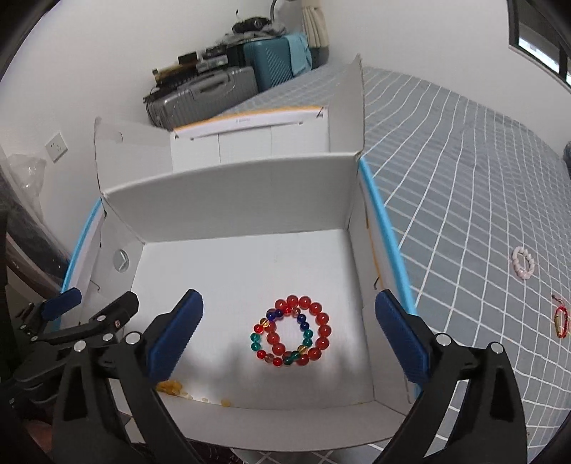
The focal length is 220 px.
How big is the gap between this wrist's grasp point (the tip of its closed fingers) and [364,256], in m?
0.11

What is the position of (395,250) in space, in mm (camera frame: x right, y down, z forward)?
(72, 12, 140)

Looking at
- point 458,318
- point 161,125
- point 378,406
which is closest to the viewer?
point 378,406

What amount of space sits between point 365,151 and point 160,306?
476 millimetres

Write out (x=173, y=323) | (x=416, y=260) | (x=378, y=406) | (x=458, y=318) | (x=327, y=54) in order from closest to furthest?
(x=173, y=323) < (x=378, y=406) < (x=458, y=318) < (x=416, y=260) < (x=327, y=54)

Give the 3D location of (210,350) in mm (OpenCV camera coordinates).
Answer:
(-92, 134, 212)

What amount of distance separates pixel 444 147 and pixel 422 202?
11.70 inches

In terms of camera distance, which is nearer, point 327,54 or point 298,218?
point 298,218

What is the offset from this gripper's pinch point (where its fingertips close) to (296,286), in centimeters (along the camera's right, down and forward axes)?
(0.5, 2.7, 12.3)

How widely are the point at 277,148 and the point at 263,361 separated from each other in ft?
1.21

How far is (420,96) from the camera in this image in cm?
65.3

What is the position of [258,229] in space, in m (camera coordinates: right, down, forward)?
(-0.044, -0.005, 0.291)

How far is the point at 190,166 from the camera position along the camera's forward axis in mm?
423

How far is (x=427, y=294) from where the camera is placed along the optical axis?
225 mm

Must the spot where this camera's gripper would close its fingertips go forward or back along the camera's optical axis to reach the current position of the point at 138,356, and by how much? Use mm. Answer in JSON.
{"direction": "back", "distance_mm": 74}

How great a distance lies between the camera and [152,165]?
0.35 meters

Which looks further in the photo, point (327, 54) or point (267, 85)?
point (327, 54)

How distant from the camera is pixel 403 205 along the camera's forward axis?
1.062ft

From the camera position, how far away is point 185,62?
2.049 feet

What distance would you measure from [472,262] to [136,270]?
20.24 inches

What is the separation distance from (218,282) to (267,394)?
0.15 meters

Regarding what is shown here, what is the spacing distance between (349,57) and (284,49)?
1.252ft

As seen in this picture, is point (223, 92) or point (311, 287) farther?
point (223, 92)

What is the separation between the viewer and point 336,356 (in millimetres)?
200

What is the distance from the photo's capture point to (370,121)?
55.3 cm

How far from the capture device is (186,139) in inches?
16.05

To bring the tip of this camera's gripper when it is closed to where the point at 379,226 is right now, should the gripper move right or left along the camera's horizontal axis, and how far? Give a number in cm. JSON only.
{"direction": "right", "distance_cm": 6.6}
